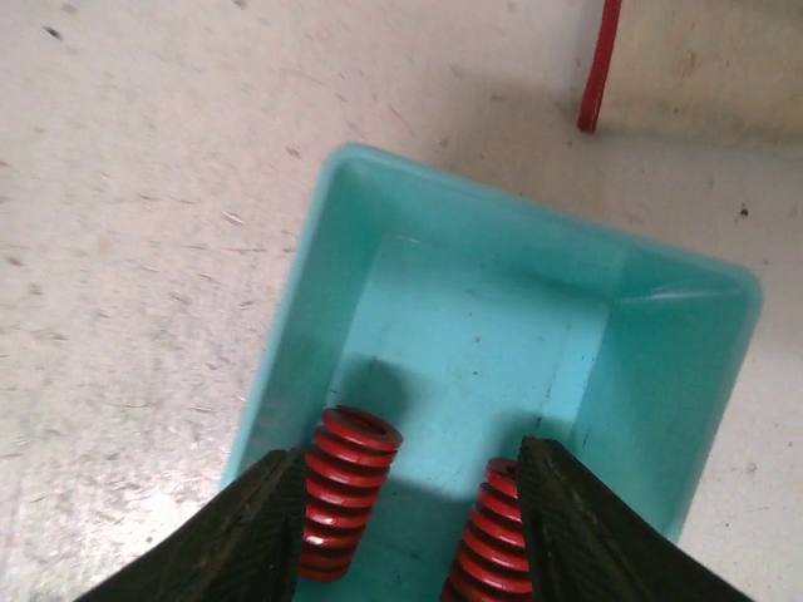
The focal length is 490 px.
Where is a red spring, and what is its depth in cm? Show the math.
Pixel: (351, 489)
Endpoints: (301, 577), (367, 413)
Size in the image = √((367 - 301)² + (577 - 413)²) = 177 px
Real size ≈ 5.6 cm
Distance = focal length · real size / size in the image = 490 · 5.6 / 177 = 15.5 cm
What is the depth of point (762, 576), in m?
0.18
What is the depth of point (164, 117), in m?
0.19
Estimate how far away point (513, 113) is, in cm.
18.5
